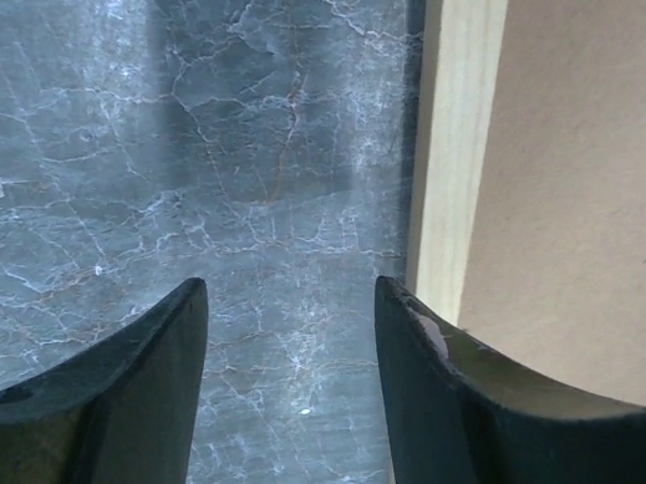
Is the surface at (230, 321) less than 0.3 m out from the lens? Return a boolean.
true

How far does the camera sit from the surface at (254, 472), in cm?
Close to 25.3 cm.

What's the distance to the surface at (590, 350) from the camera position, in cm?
The camera is 22.0 cm from the surface at (590, 350).

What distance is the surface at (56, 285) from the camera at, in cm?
Roughly 17.2 cm from the viewpoint.

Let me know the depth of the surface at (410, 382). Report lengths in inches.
3.9 in from the camera.

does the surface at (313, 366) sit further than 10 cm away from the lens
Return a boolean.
true

